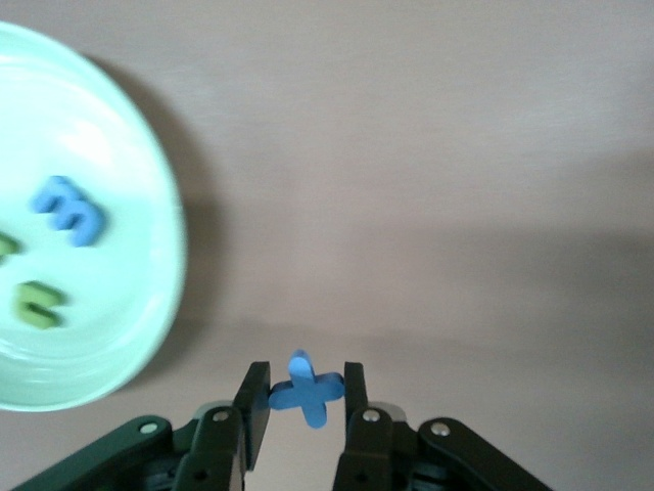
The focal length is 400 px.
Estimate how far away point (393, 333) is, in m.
0.218
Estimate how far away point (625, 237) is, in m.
0.198
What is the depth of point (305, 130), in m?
0.203
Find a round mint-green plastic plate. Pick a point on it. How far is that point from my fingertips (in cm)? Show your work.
Where the fingertips would meet: pixel (305, 399), depth ≈ 16.4 cm
Round mint-green plastic plate: pixel (68, 123), depth ≈ 20.9 cm
Ahead = object depth − fingertip depth = 20.9 − 16.4 = 4.5 cm
Right of the fingertips ≈ -12.9 cm
Down from the fingertips ≈ -13.0 cm
Distance = √(ahead² + right² + down²) = √(4.5² + (-12.9)² + (-13.0)²) = 18.9 cm
